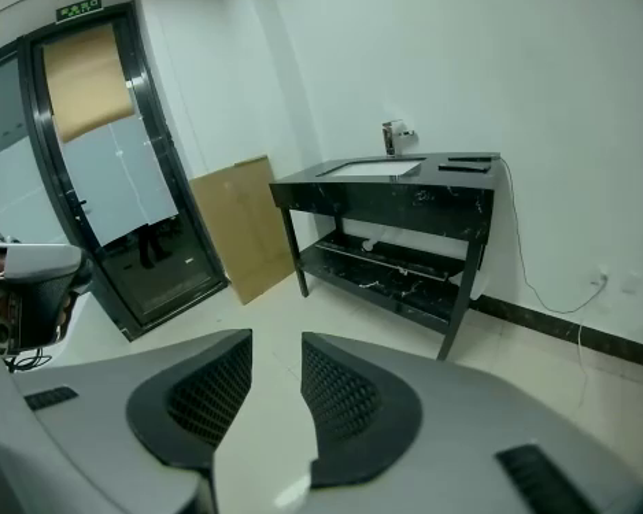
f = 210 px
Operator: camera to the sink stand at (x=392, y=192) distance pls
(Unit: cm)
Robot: The depth is 61cm.
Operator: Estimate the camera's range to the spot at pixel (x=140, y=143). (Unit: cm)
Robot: It's about 97cm away.
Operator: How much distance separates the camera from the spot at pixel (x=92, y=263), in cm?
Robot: Around 93cm.
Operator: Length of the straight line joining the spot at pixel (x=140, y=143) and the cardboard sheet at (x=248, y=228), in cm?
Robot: Straight line: 104cm.
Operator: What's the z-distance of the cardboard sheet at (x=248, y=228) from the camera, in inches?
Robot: It's 55in away.
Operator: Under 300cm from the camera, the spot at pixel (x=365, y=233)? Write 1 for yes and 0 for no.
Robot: 1
